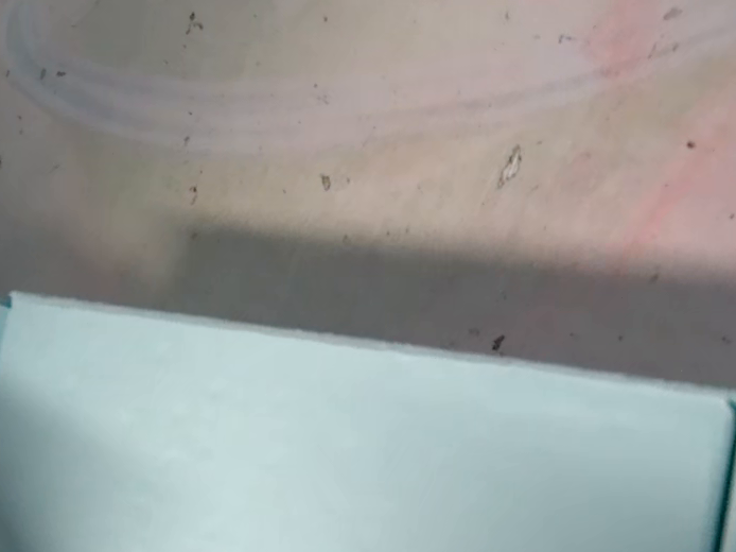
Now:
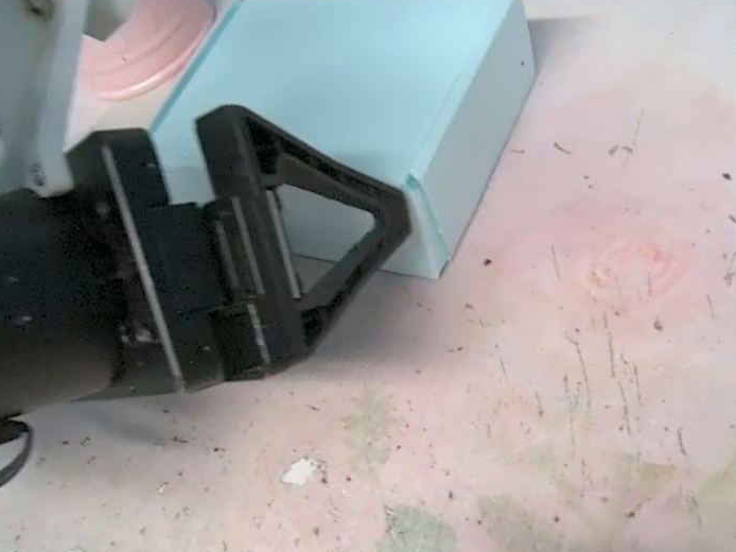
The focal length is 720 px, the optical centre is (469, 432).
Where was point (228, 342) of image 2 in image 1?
moved
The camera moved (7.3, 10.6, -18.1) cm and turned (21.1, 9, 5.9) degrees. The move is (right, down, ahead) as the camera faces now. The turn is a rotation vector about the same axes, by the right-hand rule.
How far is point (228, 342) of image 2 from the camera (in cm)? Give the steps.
Same point in image 1: it moved, so can't triangulate
Estimated depth ≈ 20.6 cm
